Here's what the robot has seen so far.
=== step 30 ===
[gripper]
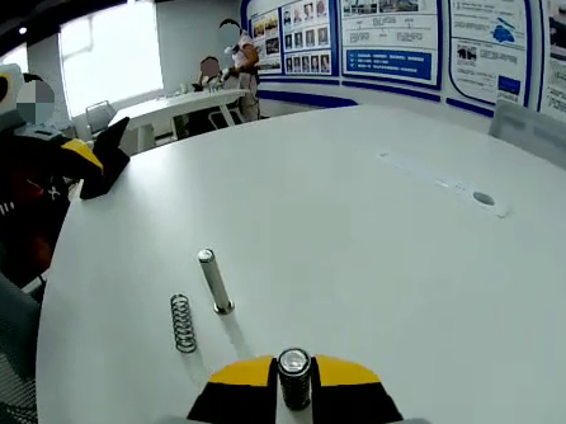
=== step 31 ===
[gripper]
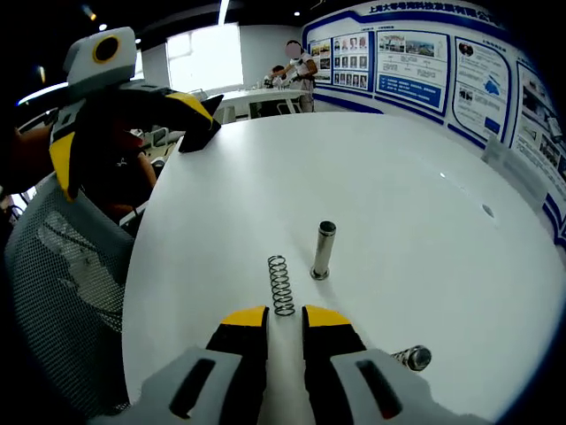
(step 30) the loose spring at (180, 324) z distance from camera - 7.3 inches
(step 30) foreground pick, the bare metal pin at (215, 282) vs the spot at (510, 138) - The bare metal pin at (215, 282)
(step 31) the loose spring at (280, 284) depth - 6.0 inches
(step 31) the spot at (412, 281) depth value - 5.6 inches
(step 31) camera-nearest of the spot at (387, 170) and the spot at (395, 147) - The spot at (387, 170)
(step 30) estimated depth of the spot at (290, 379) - 4.1 inches
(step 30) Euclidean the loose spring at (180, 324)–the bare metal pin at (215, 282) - 1.9 inches
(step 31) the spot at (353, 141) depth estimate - 16.0 inches
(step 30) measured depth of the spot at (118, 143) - 22.8 inches
